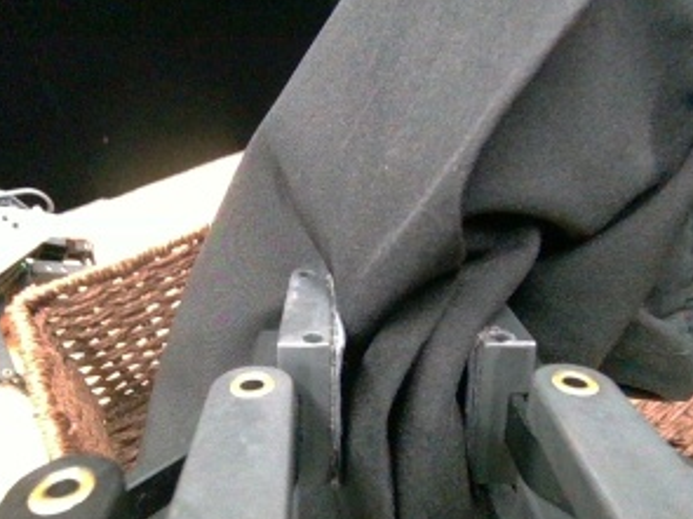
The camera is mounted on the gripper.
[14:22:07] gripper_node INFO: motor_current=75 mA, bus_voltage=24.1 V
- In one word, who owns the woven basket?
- Unknown
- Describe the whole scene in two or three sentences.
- A two-jawed gripper reaches in from the bottom of the view, with folds of dark grey fabric between its jaws. The fabric drapes over a brown woven basket on a pale surface. The background at the upper left is very dark, and some electronic-looking equipment is partly visible at the left edge.
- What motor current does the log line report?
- The log line reports a motor current of 75 mA.
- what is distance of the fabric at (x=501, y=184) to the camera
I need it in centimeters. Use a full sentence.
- As far as I can tell, the fabric at (x=501, y=184) is 9.3 cm from the camera.
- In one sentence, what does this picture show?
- It shows a gripper with its jaws around a bunched part of a dark grey cloth, above a brown woven basket.
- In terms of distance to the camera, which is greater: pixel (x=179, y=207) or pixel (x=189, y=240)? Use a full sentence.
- Comparing how far pixel (x=179, y=207) and pixel (x=189, y=240) are from the camera, the farther is pixel (x=179, y=207).
